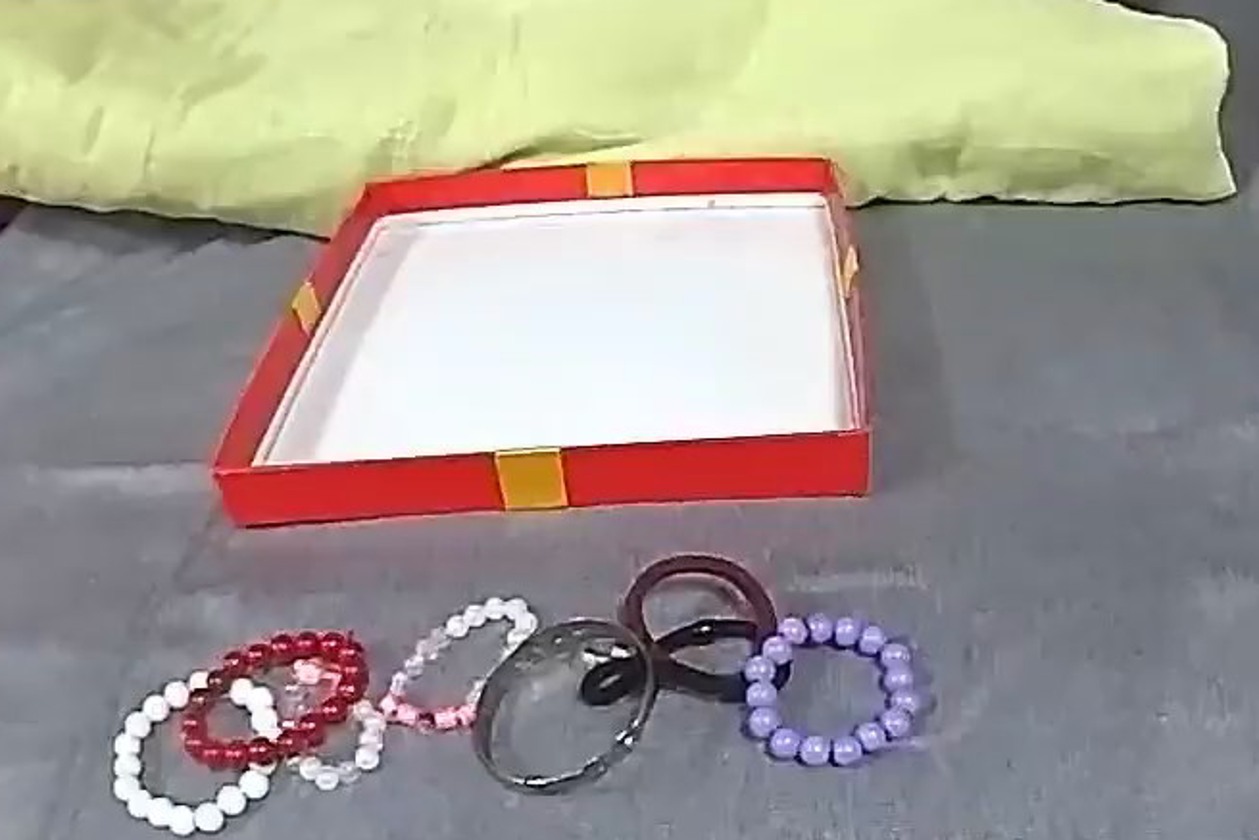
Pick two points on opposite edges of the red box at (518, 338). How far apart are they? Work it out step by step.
Physical size ≈ 28.8 cm
Opposite edges: (261, 352), (862, 320)
Apparent size = √((862 - 261)² + (352 - 320)²) = 602 px
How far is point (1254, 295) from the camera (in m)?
0.570
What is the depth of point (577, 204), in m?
0.645
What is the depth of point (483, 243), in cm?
62.7
